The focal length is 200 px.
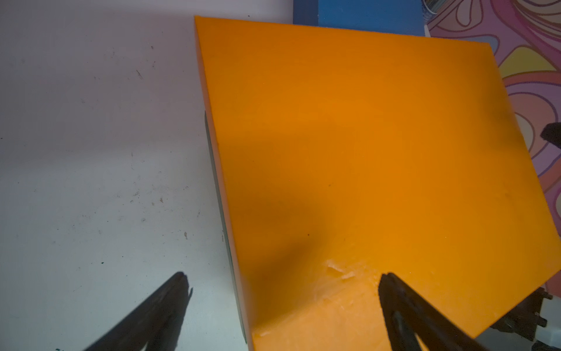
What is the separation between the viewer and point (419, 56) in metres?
0.190

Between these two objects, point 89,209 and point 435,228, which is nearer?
point 435,228

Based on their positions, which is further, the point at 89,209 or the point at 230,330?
the point at 230,330

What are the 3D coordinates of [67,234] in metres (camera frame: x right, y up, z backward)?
(-0.288, -0.077, -0.264)

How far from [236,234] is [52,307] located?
12.74 inches

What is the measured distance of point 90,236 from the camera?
27.2cm

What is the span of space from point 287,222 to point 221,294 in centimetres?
26.2

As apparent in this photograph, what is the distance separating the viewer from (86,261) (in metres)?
0.266

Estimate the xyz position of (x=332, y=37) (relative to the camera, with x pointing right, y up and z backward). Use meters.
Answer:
(0.041, 0.101, -0.157)

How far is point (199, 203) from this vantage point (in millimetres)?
323

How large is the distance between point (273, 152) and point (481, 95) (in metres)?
0.250

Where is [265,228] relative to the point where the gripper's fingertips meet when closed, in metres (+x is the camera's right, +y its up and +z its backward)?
(-0.010, 0.019, -0.023)

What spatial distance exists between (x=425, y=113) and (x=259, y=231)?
178 mm

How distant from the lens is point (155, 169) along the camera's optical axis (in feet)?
1.019

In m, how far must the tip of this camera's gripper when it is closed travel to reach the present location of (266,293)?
0.025

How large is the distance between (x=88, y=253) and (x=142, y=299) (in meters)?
0.094

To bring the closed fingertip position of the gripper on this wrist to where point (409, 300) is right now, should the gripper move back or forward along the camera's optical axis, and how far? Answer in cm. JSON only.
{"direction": "back", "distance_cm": 2.1}

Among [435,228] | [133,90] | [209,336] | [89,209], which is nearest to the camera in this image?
[435,228]

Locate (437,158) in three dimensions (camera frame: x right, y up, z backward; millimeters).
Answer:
(139, 12, -173)

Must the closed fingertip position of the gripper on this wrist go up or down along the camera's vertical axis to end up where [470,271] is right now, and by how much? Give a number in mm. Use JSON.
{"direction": "down", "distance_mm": 27}

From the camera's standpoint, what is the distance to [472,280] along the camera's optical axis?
0.537 ft

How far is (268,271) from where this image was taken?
0.378ft

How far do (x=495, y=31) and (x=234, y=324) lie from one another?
3.004 ft

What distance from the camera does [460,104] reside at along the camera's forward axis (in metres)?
0.199

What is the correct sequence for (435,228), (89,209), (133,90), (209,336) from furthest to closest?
(133,90)
(209,336)
(89,209)
(435,228)

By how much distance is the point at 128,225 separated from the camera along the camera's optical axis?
0.287 m

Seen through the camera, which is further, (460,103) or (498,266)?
(460,103)
